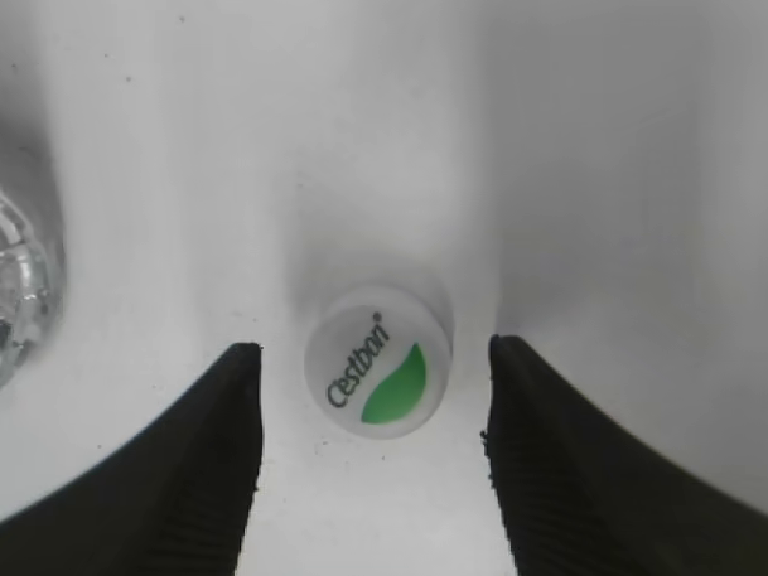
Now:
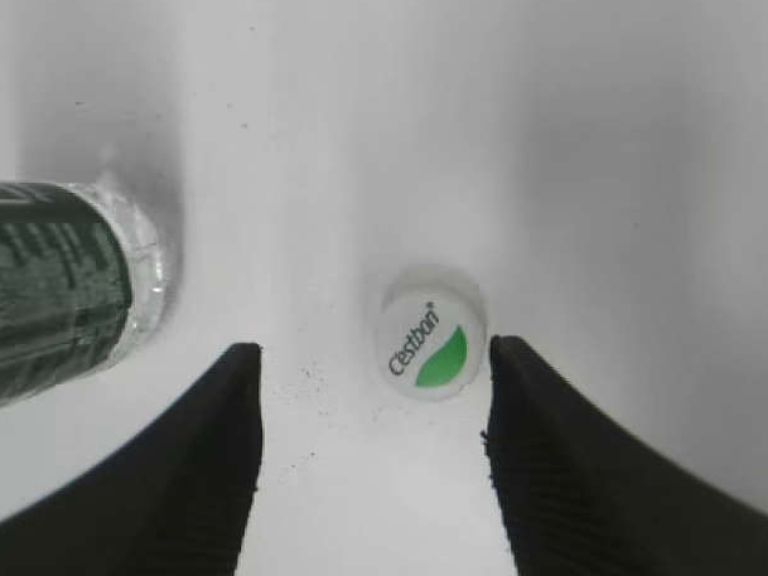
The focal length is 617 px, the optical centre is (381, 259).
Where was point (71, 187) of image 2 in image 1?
out of view
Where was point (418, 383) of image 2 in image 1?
[365, 418]
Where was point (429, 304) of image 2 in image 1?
[376, 316]
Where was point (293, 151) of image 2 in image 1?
[193, 113]
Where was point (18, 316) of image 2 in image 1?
out of view
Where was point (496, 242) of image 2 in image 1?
[463, 230]
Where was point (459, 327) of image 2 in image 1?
[416, 345]
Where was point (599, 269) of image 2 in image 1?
[599, 263]
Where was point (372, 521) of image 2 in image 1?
[319, 572]
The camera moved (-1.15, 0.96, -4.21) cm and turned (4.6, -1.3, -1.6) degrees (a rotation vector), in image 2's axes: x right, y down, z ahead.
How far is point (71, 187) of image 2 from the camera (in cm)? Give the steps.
Same point in image 1: out of view, so can't triangulate
Estimated depth ≈ 17.6 cm
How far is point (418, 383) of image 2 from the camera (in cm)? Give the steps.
Same point in image 1: (365, 418)
Lens distortion: small
Without the rotation = (365, 418) rotated by (-4.6, 1.3, 1.6) degrees = (374, 472)
Parallax in y = 472 − 383 = 89 px
Pixels from centre = 472 − 259 = 213 px
Depth = (focal length × move down − pixels from centre × move ahead) ÷ parallax = (617 × 0.96 − 213 × (-4.21)) ÷ 89 = (592.32 − (-896.73)) ÷ 89 = 1489.05 ÷ 89 = 16.7 cm
